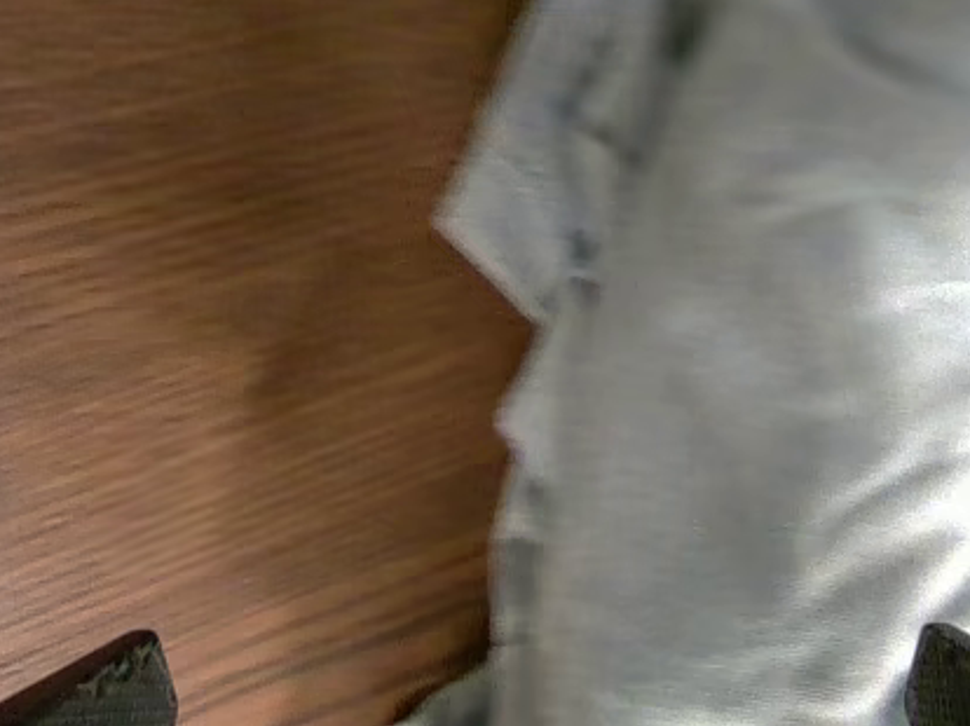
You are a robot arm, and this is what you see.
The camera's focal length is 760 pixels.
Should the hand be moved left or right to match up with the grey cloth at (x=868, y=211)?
I'd say right.
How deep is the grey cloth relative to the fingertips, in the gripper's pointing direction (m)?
0.069 m from the fingertips.
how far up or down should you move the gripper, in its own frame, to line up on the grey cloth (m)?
0.042 m up relative to the gripper axis.
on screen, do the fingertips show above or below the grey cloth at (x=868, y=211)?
In the image, the fingertips are below the grey cloth at (x=868, y=211).
